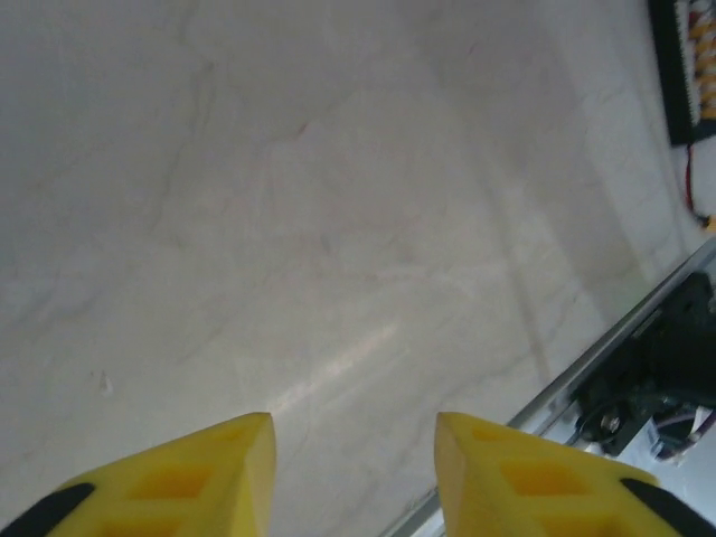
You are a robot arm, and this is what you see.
Operator: Which of these is closer to the viewer: point 327,291 or point 646,160?
Robot: Point 327,291 is nearer.
Operator: I need to know which is nearer the camera, point 310,450 or point 156,403.
Robot: point 156,403
Operator: Determine whether point 311,432 is positioned farther from the camera than point 168,141. Reply YES or NO.
Robot: YES
Operator: Is point 338,25 out past 60 cm from the camera? Reply YES or NO.
Robot: NO
Operator: Report the point-to-point distance between point 327,291 and point 338,25. A rough figure will do.
Robot: Just about 15 cm.
